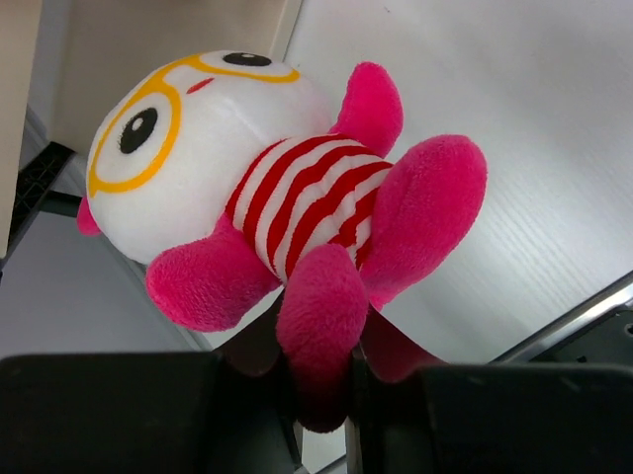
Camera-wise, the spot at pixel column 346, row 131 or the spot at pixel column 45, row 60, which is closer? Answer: The closer one is the spot at pixel column 346, row 131.
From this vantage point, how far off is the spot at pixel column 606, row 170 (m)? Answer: 0.275 meters.
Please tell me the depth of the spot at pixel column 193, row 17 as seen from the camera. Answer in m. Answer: Roughly 0.343 meters.
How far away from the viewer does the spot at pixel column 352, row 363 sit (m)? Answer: 0.074 meters, roughly.
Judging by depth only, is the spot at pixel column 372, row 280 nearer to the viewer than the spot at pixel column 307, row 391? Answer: no
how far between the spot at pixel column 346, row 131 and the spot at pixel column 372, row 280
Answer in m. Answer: approx 0.073 meters
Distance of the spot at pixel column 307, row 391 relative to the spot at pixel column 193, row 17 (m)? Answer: Around 0.366 meters.
